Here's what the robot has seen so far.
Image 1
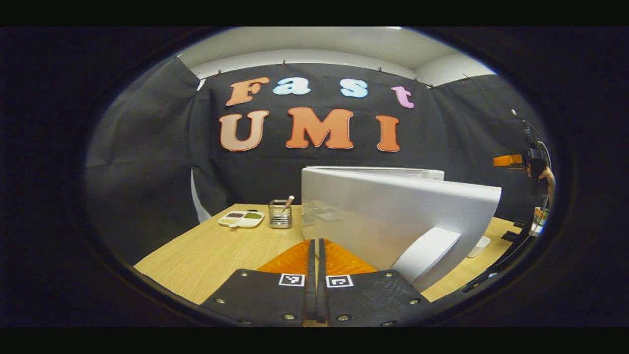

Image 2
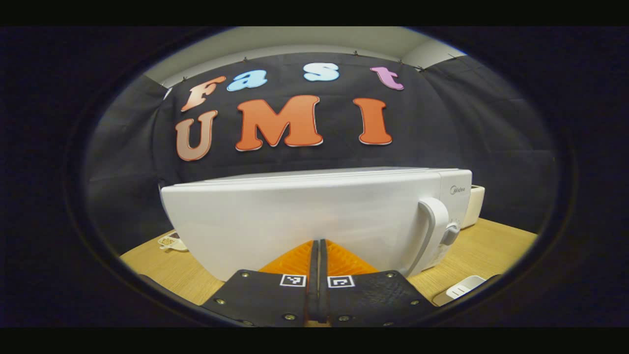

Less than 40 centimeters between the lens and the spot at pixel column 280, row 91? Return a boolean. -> false
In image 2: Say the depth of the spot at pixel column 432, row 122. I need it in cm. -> around 60.7 centimeters
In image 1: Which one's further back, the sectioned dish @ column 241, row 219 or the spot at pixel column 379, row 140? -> the spot at pixel column 379, row 140
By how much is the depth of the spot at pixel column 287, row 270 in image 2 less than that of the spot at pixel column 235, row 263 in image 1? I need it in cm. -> 18.7 centimeters
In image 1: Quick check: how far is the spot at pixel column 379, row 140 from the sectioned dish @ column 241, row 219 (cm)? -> around 85.9 centimeters
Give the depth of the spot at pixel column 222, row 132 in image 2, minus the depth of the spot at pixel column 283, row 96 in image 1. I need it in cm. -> -24.0 centimeters
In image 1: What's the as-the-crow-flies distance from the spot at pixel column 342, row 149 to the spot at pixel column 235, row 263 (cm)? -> around 77.3 centimeters
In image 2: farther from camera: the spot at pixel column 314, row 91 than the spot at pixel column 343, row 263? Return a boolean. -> true
